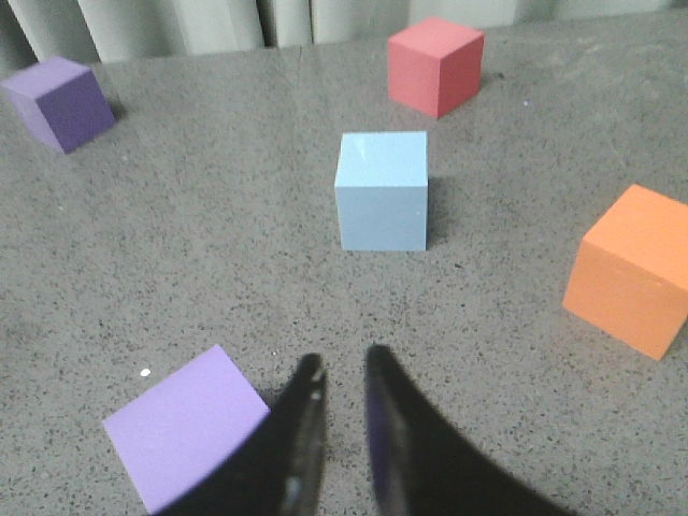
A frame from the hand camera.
(1) To center the lilac cube seen at (185, 425) on the gripper's axis, what sideways and vertical motion is required?
A. right by 72 millimeters, then up by 85 millimeters B. right by 72 millimeters, then down by 85 millimeters C. left by 72 millimeters, then down by 85 millimeters D. left by 72 millimeters, then up by 85 millimeters
Solution: C
(2) Quick check: fingertips to the orange cube seen at (631, 269), along the approach axis, how far?
A. 158 millimeters B. 314 millimeters
Solution: A
(3) Whether the orange cube seen at (631, 269) is to the gripper's right.
A. Yes B. No
Solution: A
(4) What is the forward (approach-axis) distance from the jaw tips to the lilac cube seen at (185, 425)?
A. 63 millimeters B. 93 millimeters C. 139 millimeters
Solution: B
